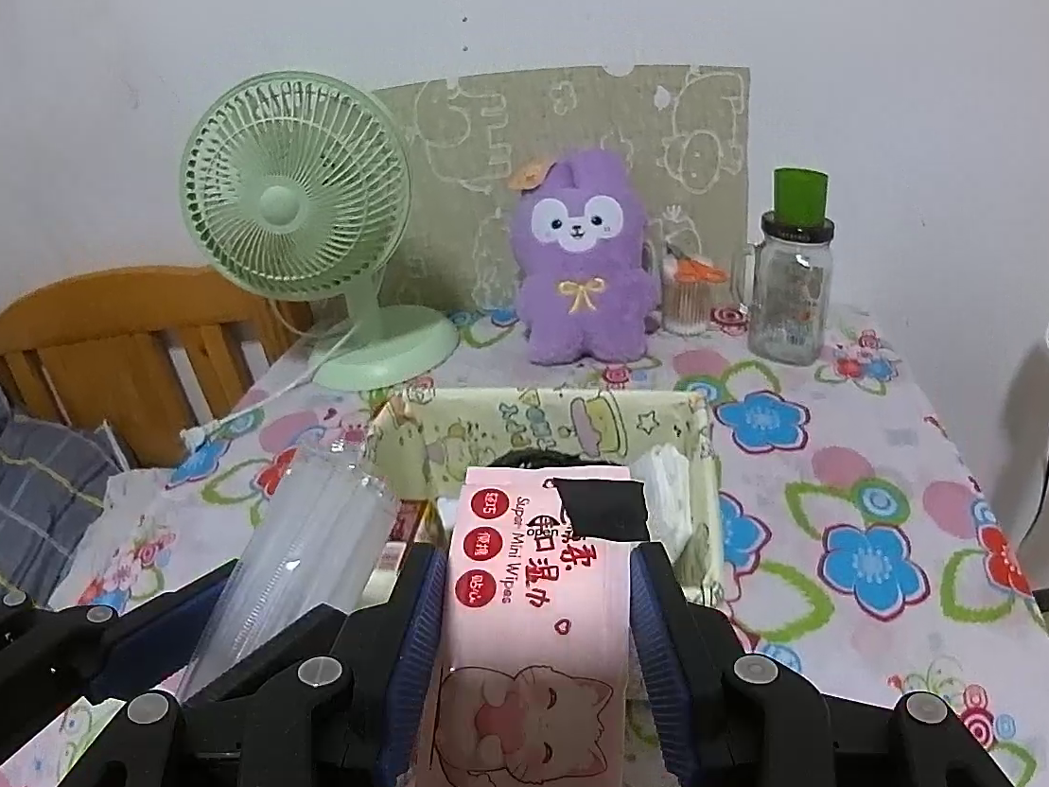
Operator: quick one: does the purple plush move right or left to get to the green fan?
Robot: left
Operator: Which way, closer to the camera or farther from it, must the purple plush be carried to arrive at the yellow fabric basket at pixel [541, 418]?
Robot: closer
Operator: Using the yellow fabric basket at pixel [541, 418] as the anchor, which vertical direction in the image is the green fan? Answer up or down.
Robot: up
